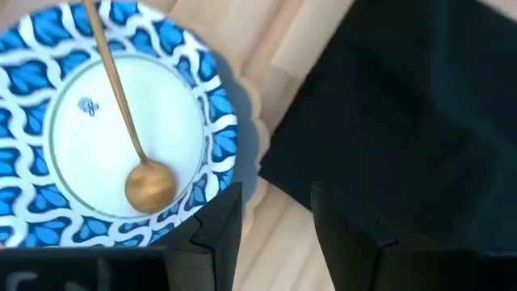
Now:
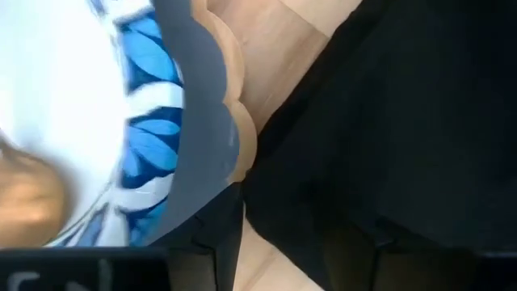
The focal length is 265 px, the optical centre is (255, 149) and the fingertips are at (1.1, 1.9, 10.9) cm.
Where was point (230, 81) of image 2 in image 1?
[255, 107]
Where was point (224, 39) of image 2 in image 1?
[250, 90]
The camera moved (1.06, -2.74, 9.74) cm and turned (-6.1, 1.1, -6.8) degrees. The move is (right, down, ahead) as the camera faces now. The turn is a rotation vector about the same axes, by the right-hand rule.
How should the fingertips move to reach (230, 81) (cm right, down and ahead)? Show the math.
Match in image 1: (255, 107)
Lens distortion: small
Corrected for the turn = (255, 107) rotated by (6.1, -1.1, 6.8) degrees = (257, 78)
Disparity in x = 257 - 230 = 27 px
Pixels from centre = 257 - 255 = 2 px
Depth = (focal length * move right - pixels from centre * move ahead) / disparity = (265 * 1.06 - 2 * 9.74) / 27 = (280.9 - 19.48) / 27 = 261.42 / 27 = 9.7 cm
Right of the camera = (x - centre x) * depth / focal length = (230 - 255) * 9.7 / 265 = -0.9 cm
Down from the camera = (y - centre y) * depth / focal length = (81 - 149) * 9.7 / 265 = -2.5 cm
Offset = (right, down, depth) - fingertips = (-0.9, -2.5, 9.7) - (1.1, 1.9, 10.9) = (-2.0, -4.4, -1.2) cm
Would closing now pinch that exact spot? no
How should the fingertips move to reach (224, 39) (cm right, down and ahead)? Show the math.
Match in image 1: (250, 90)
Lens distortion: small
Corrected for the turn = (250, 90) rotated by (6.1, -1.1, 6.8) degrees = (254, 59)
Disparity in x = 254 - 224 = 30 px
Pixels from centre = 254 - 255 = -1 px
Depth = (focal length * move right - pixels from centre * move ahead) / disparity = (265 * 1.06 - (-1) * 9.74) / 30 = (280.9 - (-9.74)) / 30 = 290.64 / 30 = 9.7 cm
Right of the camera = (x - centre x) * depth / focal length = (224 - 255) * 9.7 / 265 = -1.1 cm
Down from the camera = (y - centre y) * depth / focal length = (39 - 149) * 9.7 / 265 = -4.0 cm
Offset = (right, down, depth) - fingertips = (-1.1, -4.0, 9.7) - (1.1, 1.9, 10.9) = (-2.2, -5.9, -1.2) cm
Would closing now pinch that exact spot? no
